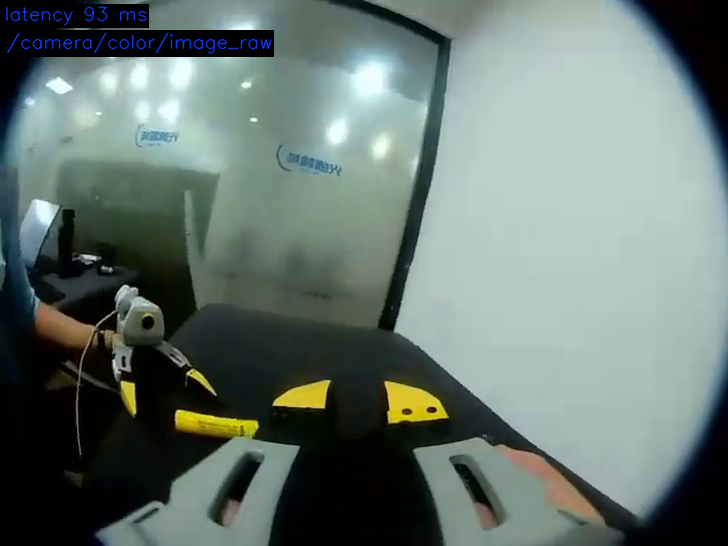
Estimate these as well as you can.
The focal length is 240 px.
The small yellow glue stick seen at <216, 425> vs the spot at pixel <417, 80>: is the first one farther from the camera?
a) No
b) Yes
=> a)
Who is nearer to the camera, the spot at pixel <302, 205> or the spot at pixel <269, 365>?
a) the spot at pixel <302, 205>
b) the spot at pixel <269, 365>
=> b)
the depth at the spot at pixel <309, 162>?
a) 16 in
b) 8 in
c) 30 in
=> c)
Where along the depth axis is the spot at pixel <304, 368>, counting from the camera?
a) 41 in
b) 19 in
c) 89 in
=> b)
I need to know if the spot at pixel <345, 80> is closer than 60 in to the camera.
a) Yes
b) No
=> a)
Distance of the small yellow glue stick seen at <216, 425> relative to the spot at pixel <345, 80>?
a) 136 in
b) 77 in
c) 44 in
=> c)
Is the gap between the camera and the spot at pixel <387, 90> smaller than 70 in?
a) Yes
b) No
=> a)
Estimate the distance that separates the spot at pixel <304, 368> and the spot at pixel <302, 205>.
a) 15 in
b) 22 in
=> b)
